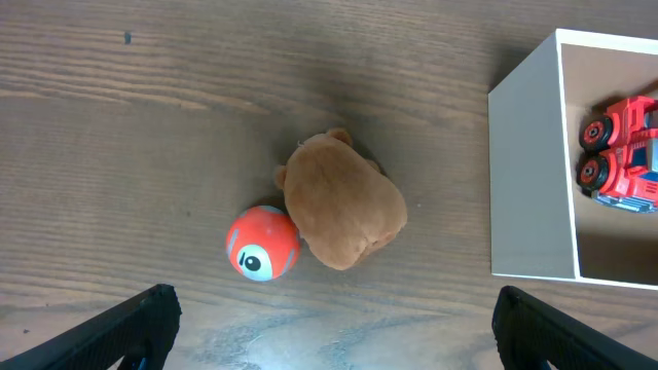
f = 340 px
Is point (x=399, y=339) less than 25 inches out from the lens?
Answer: Yes
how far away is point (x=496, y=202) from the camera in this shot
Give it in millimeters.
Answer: About 311 millimeters
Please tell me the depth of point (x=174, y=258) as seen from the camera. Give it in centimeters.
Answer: About 29.3 centimeters
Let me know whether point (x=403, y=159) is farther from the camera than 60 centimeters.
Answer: No
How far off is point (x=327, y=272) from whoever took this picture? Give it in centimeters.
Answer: About 29.9 centimeters
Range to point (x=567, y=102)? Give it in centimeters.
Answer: About 34.4 centimeters
